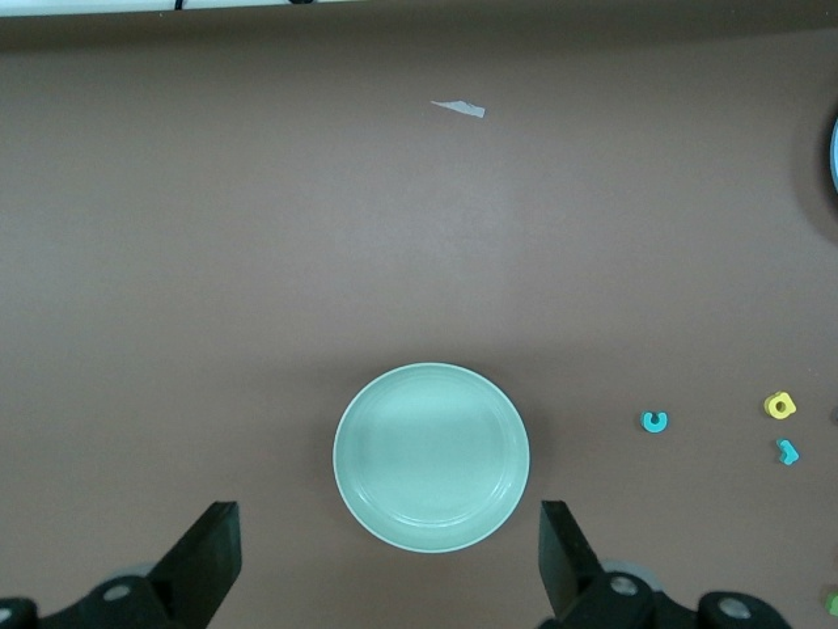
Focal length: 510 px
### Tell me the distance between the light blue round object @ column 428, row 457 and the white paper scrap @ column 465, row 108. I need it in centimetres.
35.8

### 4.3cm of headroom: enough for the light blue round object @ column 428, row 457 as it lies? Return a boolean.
True

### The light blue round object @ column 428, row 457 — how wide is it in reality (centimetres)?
19.6

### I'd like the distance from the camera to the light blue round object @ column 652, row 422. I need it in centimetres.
52.4

